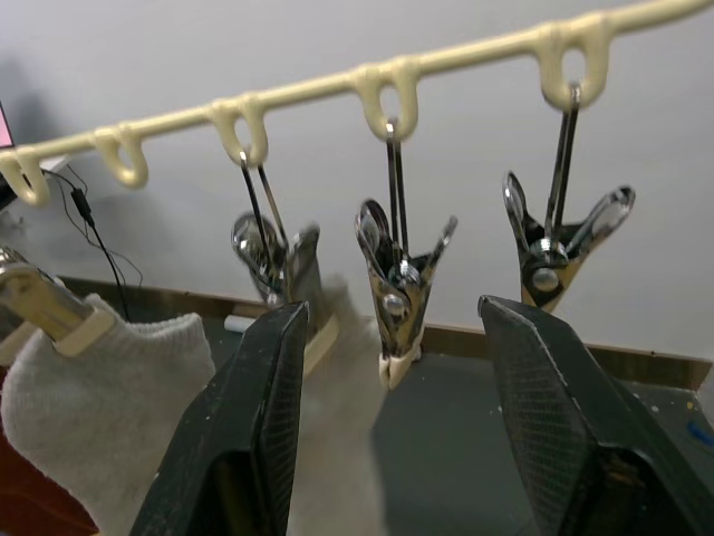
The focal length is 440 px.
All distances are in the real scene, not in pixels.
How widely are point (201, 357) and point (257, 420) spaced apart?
0.530ft

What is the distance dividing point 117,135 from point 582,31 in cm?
19.3

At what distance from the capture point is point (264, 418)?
6.5 cm

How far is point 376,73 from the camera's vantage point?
176 mm

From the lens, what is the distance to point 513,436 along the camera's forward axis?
3.39 inches

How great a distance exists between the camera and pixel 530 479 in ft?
0.250

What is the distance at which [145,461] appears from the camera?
19.4 centimetres

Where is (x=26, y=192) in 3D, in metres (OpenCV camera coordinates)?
(-0.154, -0.034, 0.201)

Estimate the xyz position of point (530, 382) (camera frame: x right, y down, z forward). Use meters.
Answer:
(0.031, 0.021, 0.078)

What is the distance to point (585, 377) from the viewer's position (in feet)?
0.223

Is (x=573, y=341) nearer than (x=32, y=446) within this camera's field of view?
Yes

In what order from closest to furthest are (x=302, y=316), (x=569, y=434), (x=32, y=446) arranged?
(x=569, y=434)
(x=302, y=316)
(x=32, y=446)

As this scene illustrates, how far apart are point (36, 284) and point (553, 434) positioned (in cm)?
18.5

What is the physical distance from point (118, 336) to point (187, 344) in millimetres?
30

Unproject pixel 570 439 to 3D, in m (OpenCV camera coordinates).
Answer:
(0.032, 0.026, 0.064)

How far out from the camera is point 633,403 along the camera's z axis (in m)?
0.066

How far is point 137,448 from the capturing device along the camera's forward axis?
0.194 m

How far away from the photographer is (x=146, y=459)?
19.4cm

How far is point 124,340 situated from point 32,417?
0.045m

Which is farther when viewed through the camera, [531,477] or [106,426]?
[106,426]

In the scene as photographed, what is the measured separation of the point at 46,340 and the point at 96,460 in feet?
0.205

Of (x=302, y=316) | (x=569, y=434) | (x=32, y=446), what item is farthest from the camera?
(x=32, y=446)

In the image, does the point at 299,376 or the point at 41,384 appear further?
the point at 41,384
